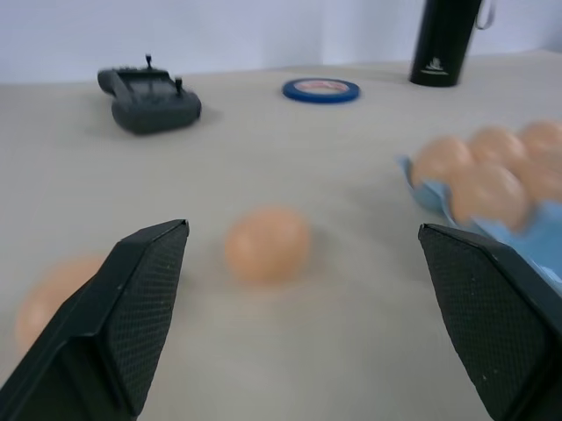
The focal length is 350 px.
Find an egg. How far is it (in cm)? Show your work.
Pixel: (445, 155)
Edges: (411, 184), (464, 143)
Size in the image = √((464 - 411)² + (184 - 143)²) = 67 px
True size ≈ 4.4 cm
Depth = focal length × true size / size in the image = 350 × 4.4 / 67 = 23.0 cm
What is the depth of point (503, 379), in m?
0.065
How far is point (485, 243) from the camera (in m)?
0.077
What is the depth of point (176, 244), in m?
0.092
